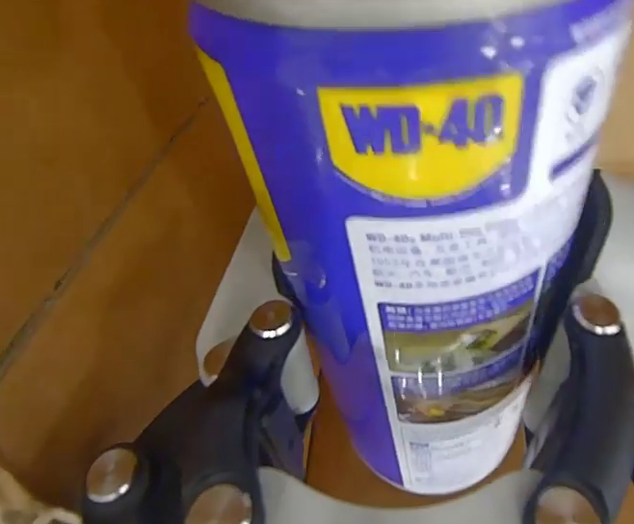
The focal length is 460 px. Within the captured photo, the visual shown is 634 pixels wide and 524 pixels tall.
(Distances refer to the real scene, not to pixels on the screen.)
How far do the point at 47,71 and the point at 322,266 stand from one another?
0.210 feet

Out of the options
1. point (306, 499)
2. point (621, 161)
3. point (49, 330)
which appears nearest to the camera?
point (306, 499)

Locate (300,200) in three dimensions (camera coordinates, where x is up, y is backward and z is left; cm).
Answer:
(0.8, -6.5, 0.3)

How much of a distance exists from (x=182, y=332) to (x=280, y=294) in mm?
39

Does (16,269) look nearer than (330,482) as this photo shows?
Yes

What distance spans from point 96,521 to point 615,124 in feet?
0.636

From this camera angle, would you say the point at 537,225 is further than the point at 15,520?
No

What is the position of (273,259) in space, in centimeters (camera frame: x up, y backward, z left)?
(0.1, -10.6, 1.0)

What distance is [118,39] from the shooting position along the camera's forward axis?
0.360 ft

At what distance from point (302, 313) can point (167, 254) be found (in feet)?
0.148

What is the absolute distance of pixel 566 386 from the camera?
7.2cm

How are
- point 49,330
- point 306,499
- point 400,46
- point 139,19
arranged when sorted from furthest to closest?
point 139,19, point 49,330, point 306,499, point 400,46

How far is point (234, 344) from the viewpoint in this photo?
3.59 inches

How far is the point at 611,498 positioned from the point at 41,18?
0.123 metres

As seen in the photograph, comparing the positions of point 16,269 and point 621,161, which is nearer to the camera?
point 16,269

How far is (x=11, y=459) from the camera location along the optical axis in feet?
0.271

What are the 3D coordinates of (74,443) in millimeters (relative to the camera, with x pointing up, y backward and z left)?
(-32, -95, 43)

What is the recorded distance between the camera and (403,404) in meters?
0.097

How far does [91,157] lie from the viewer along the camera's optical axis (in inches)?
3.98

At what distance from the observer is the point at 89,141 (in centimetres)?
10.1

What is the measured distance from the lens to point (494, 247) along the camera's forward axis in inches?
2.44

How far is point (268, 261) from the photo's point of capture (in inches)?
4.22

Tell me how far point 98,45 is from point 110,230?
0.040 meters
